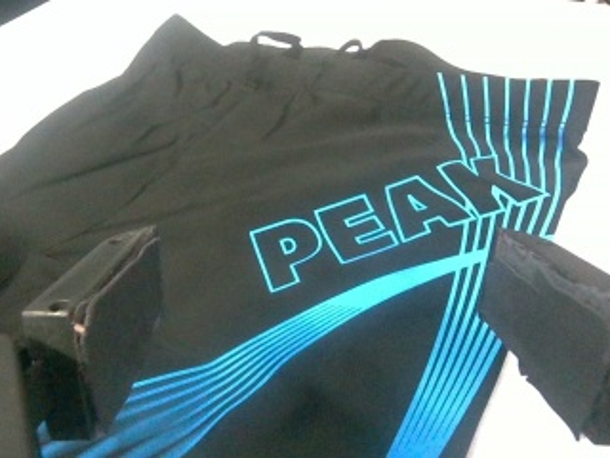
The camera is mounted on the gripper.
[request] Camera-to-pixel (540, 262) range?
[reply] about 8 centimeters
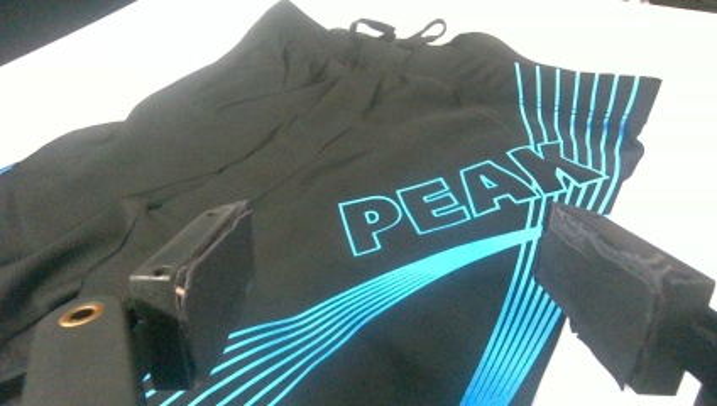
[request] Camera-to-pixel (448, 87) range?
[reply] about 26 centimeters
